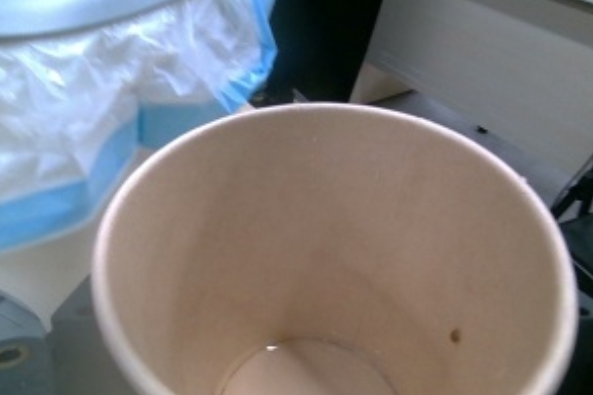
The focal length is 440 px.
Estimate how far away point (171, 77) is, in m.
0.204
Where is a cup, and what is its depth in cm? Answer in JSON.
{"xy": [347, 244], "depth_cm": 12.0}
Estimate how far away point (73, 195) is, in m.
0.182
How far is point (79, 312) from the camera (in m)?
0.072
